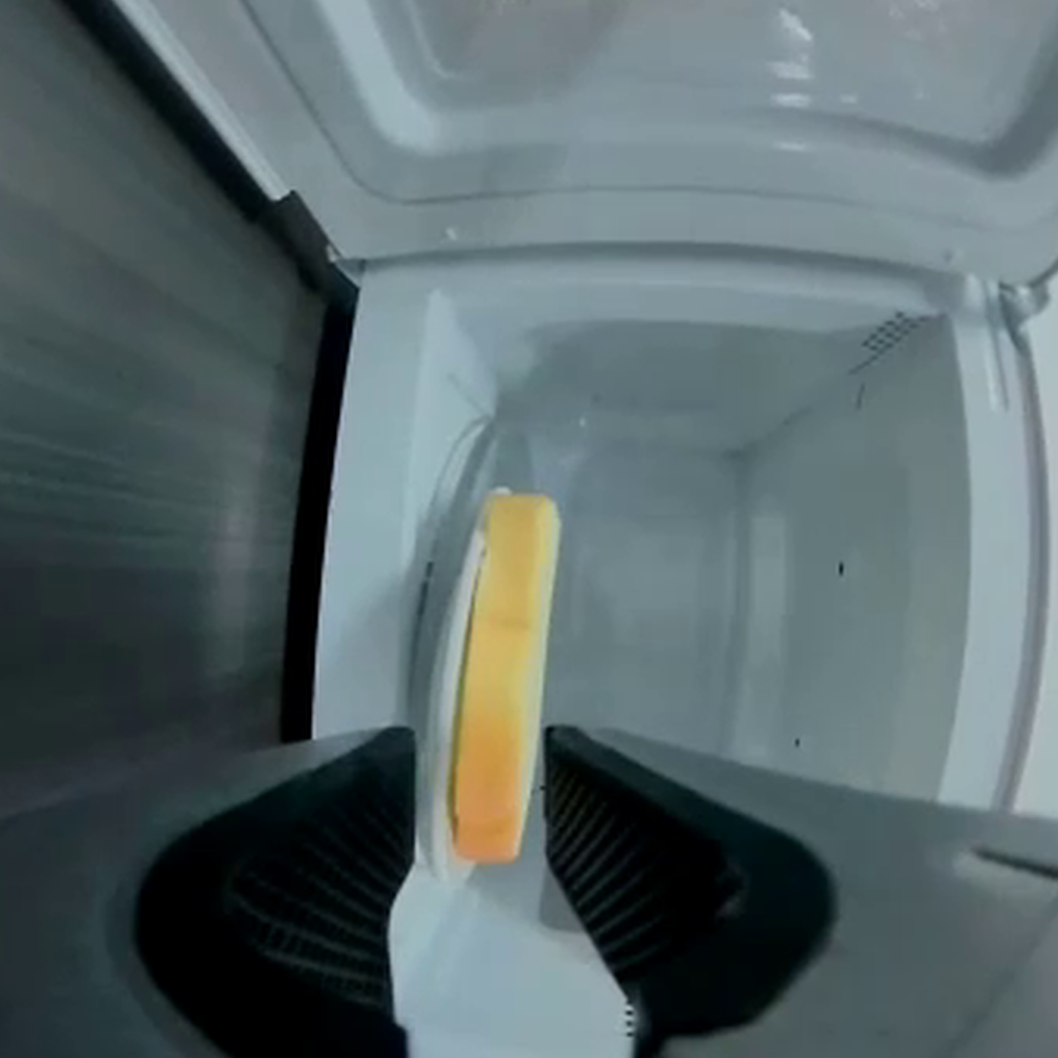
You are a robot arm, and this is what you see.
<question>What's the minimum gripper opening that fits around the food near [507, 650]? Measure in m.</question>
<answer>0.023 m</answer>
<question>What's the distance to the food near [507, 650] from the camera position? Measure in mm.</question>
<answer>123 mm</answer>
